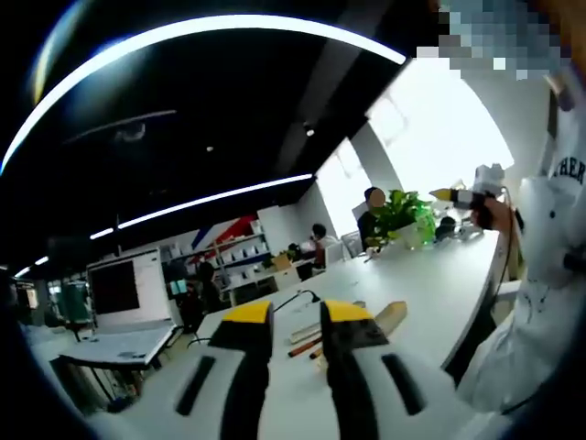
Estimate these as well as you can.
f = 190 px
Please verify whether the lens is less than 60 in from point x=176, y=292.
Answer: No
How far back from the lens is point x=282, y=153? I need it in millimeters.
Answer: Point x=282, y=153 sits about 3711 mm away.
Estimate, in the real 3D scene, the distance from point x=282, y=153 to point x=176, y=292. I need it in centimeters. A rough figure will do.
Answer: That's roughly 364 cm.
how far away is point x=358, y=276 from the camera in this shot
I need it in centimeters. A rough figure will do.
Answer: Its depth is about 89 cm.
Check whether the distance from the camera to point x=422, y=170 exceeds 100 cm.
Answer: Yes
